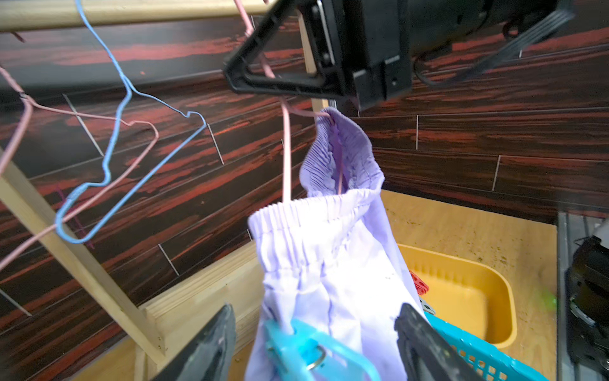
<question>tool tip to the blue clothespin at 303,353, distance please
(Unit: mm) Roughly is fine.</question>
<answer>16</answer>
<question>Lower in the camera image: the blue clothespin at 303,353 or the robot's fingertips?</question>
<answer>the blue clothespin at 303,353</answer>
